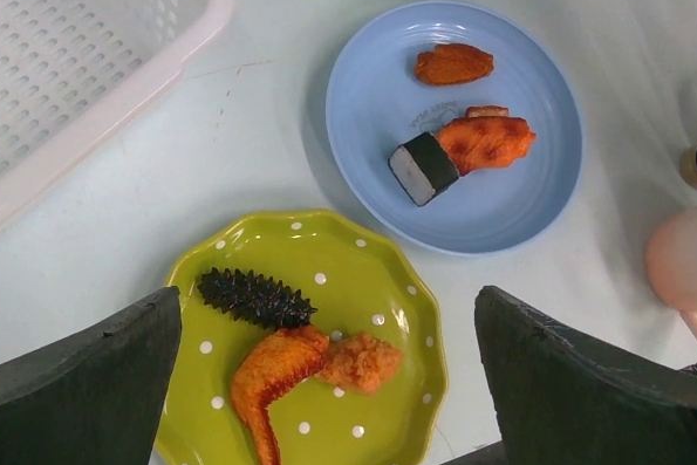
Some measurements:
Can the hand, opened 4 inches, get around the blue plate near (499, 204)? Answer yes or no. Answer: no
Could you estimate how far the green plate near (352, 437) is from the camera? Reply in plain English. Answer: The distance between the lens and the green plate near (352, 437) is 12.7 inches.
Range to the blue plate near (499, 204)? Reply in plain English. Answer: The blue plate near (499, 204) has a depth from the camera of 15.0 inches.
